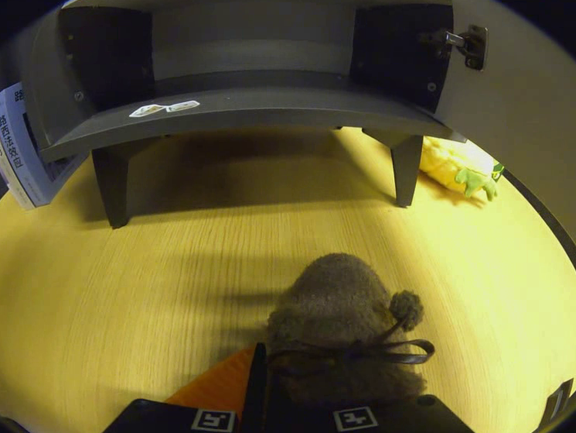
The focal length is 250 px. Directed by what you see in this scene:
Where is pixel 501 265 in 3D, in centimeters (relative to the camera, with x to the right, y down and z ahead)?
(25.1, 5.6, 21.3)

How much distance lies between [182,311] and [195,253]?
0.064m

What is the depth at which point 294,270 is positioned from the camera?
21.1 centimetres

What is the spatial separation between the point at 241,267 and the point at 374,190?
19.8 cm

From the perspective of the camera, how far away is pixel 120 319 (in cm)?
15.7

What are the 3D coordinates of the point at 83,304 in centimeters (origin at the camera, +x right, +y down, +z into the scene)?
(-18.5, 8.4, 15.9)

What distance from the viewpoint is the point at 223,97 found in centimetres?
19.1

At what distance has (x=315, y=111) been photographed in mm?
168

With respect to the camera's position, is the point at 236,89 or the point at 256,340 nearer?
the point at 256,340

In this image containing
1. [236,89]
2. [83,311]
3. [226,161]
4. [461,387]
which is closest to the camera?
[461,387]

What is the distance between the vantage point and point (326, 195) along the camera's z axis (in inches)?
11.52

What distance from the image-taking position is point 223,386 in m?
0.086

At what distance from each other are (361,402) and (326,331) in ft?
0.159

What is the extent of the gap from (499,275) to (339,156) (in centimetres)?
28.8

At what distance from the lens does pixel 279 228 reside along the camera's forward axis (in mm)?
247

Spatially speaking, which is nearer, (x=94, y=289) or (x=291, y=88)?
(x=94, y=289)

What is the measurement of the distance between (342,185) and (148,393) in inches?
12.44

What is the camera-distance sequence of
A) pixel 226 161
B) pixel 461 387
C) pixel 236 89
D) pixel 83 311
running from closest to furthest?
pixel 461 387
pixel 83 311
pixel 236 89
pixel 226 161

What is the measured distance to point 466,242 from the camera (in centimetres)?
24.0

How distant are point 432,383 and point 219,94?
12.82 inches

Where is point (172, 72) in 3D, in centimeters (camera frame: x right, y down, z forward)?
(-21.1, -31.7, 36.5)

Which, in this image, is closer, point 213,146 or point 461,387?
point 461,387

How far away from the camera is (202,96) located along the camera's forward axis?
0.197m
